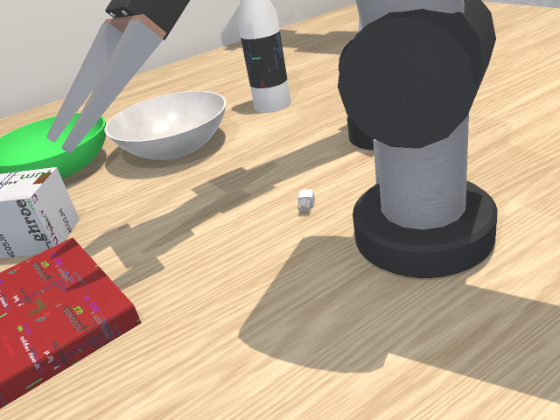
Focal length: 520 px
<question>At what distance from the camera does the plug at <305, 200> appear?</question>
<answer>about 0.553 m</answer>
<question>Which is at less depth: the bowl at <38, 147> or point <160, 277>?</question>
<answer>point <160, 277></answer>
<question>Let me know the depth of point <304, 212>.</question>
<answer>about 0.550 m</answer>
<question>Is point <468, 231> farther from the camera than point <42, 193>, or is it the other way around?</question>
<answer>point <42, 193></answer>
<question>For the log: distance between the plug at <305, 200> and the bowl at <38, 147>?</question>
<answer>about 0.472 m</answer>
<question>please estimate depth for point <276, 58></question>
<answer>about 0.775 m</answer>
